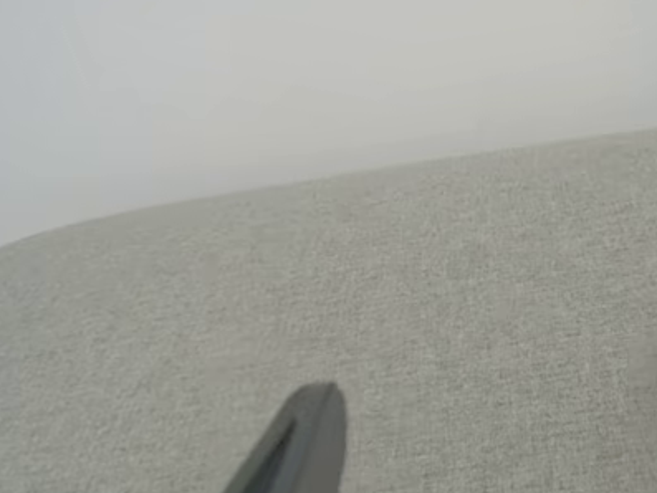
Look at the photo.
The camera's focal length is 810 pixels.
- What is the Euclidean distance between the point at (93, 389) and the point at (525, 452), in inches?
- 7.0 in
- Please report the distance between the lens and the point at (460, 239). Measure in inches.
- 13.7 in
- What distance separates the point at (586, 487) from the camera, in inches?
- 8.4 in
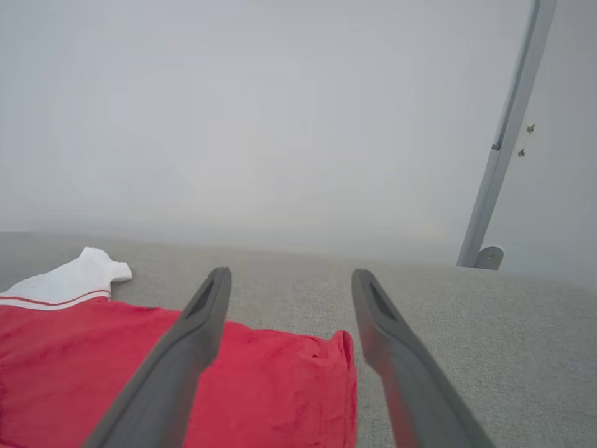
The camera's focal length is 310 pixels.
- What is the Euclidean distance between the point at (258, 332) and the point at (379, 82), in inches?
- 14.1 in
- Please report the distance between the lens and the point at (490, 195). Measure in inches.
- 20.0 in
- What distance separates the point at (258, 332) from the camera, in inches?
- 11.3 in
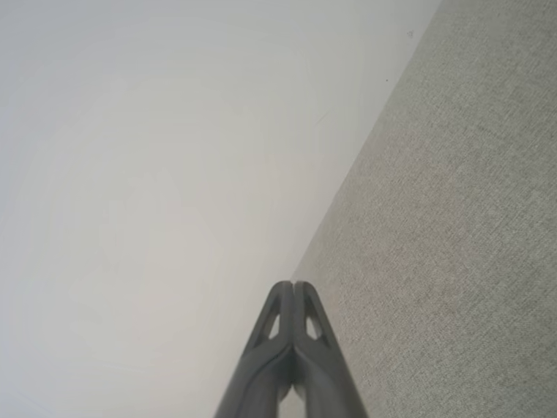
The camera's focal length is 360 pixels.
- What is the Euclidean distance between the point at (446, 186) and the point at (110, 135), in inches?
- 18.4 in
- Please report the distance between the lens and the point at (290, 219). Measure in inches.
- 24.4 in
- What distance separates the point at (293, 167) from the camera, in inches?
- 22.9 in
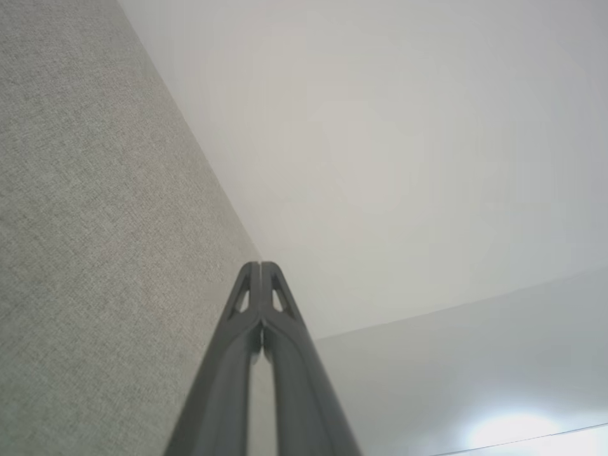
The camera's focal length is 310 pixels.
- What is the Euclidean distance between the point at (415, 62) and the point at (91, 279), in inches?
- 19.9 in
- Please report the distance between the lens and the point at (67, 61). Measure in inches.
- 8.1 in
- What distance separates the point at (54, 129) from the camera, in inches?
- 7.0 in
